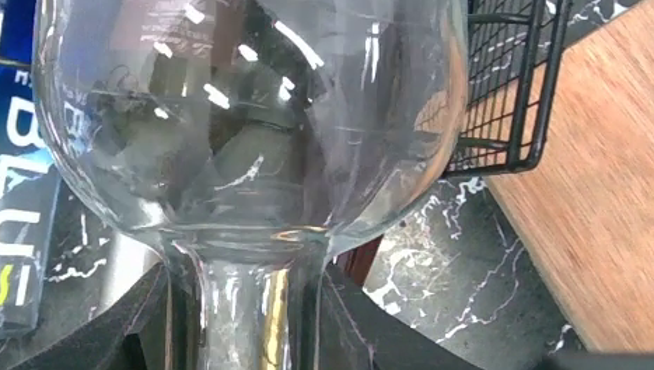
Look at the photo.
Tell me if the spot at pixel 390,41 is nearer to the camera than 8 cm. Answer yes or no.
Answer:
no
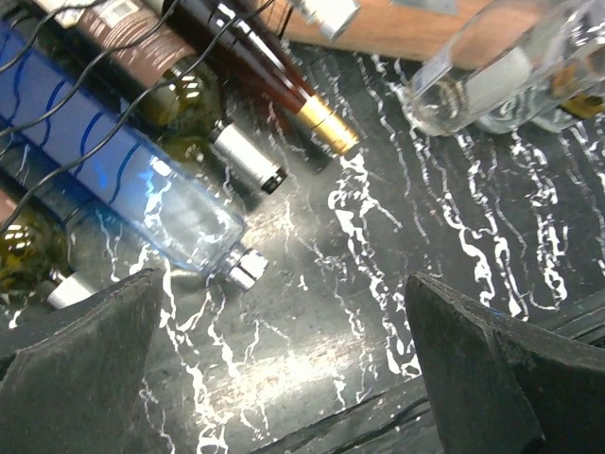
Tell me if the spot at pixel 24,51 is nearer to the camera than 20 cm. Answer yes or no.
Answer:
no
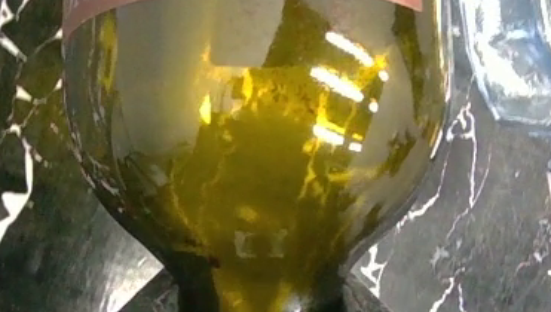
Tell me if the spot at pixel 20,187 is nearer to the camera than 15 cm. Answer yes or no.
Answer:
no
